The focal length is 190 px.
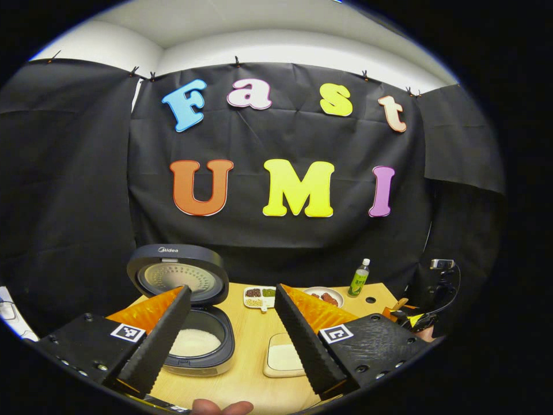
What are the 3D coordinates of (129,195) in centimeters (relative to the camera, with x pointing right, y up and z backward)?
(-75.2, 7.4, -72.6)

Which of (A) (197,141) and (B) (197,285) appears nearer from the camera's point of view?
(B) (197,285)

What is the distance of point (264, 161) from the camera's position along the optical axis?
0.830m

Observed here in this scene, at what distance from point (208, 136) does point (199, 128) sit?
2.86 inches

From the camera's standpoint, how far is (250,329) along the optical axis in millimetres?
463

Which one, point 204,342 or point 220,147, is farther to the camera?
point 220,147

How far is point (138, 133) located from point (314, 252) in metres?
1.156

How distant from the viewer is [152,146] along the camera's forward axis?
737 millimetres

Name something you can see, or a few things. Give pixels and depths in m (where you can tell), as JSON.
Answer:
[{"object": "rice cooker", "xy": [194, 340], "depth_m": 0.341}, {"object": "wooden table", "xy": [249, 369]}]

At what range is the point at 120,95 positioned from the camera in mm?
523

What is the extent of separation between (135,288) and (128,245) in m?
0.306

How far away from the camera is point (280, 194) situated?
851 millimetres

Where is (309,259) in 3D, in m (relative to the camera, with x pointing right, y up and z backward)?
(0.170, -0.288, -0.878)

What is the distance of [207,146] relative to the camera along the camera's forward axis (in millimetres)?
802

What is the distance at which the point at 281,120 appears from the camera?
796 millimetres

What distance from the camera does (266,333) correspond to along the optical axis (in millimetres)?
452

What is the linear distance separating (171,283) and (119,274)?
652mm

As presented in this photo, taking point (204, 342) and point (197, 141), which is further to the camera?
point (197, 141)
